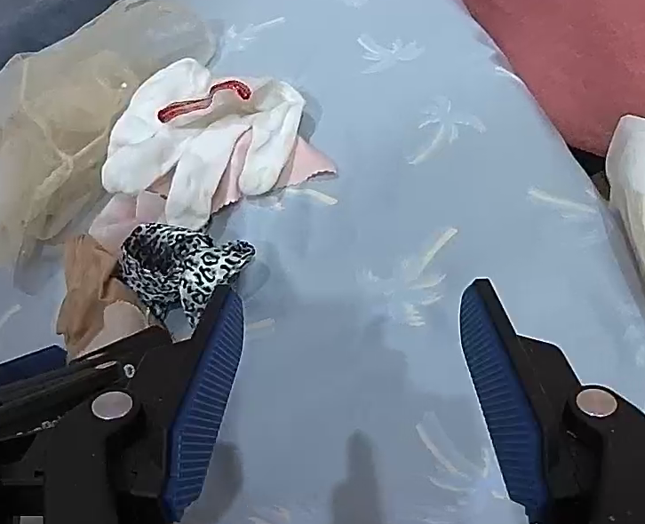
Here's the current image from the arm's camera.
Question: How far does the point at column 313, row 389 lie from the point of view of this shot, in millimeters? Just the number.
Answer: 224

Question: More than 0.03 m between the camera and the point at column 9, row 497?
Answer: Yes

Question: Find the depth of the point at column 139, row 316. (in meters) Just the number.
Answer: 0.233

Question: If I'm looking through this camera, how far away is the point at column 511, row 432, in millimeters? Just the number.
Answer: 87

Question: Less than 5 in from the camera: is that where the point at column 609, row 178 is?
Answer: No

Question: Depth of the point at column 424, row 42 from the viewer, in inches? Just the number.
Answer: 13.1

